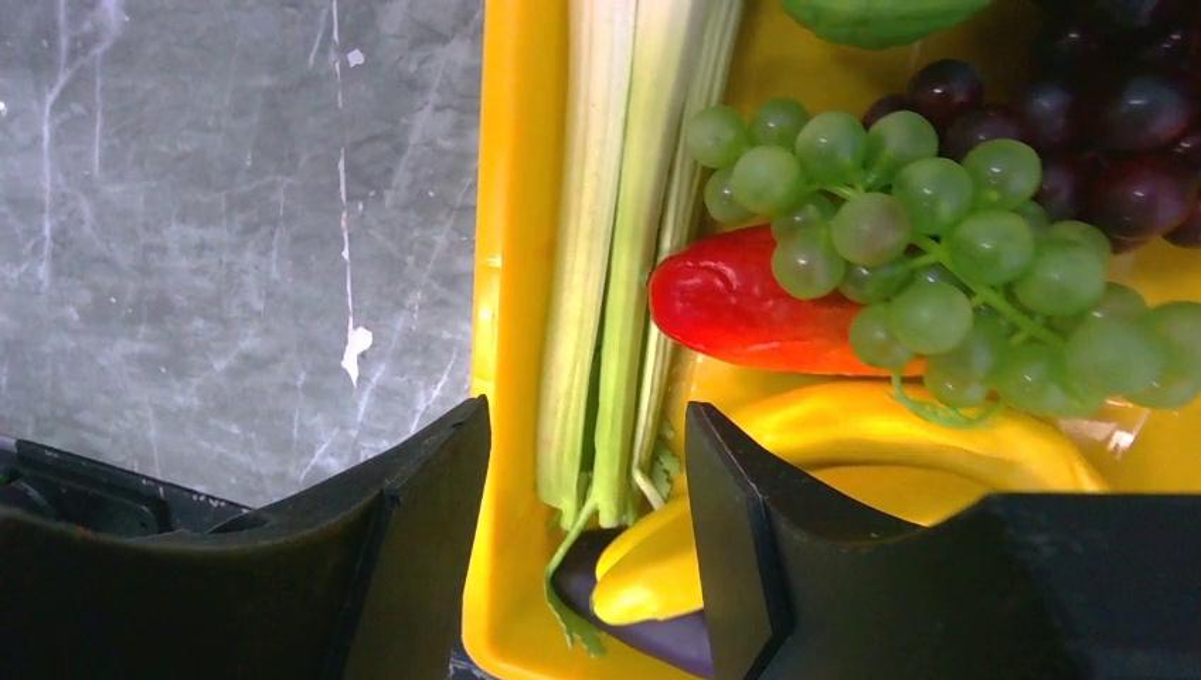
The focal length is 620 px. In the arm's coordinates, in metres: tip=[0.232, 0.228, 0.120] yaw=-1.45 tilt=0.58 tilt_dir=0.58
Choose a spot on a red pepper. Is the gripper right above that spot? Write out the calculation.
Red pepper: pixel (723, 310)
Spot straight below the gripper: (647, 331)
Gap right in the picture: about 0.025 m
Gap up in the picture: about 0.011 m
Picture right, in the arm's axes = (cos(yaw), sin(yaw)) = (cos(-1.45), sin(-1.45)) = (0.121, -0.993)
Picture up, in the arm's axes = (-sin(yaw), cos(yaw)) = (0.993, 0.121)
Move = gap right * picture right + gap up * picture up = 0.025 * (0.121, -0.993) + 0.011 * (0.993, 0.121) = (0.014, -0.023) m
Target = tip + move = (0.232, 0.228) + (0.014, -0.023) = (0.246, 0.205) m
Length of the move = sqrt(0.014^2 + (-0.023)^2) = 0.027 m
Lined up (within 0.02 m)? 0.027 >= 0.02, so no
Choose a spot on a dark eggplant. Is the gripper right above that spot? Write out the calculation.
Dark eggplant: pixel (673, 641)
Spot straight below the gripper: (647, 331)
Gap right in the picture: about 0.015 m
Gap up in the picture: about -0.121 m
Picture right, in the arm's axes = (cos(yaw), sin(yaw)) = (cos(-1.45), sin(-1.45)) = (0.121, -0.993)
Picture up, in the arm's axes = (-sin(yaw), cos(yaw)) = (0.993, 0.121)
Move = gap right * picture right + gap up * picture up = 0.015 * (0.121, -0.993) + (-0.121) * (0.993, 0.121) = (-0.118, -0.030) m
Target = tip + move = (0.232, 0.228) + (-0.118, -0.030) = (0.114, 0.198) m
Length of the move = sqrt((-0.118)^2 + (-0.030)^2) = 0.122 m
Lined up (within 0.02 m)? 0.122 >= 0.02, so no
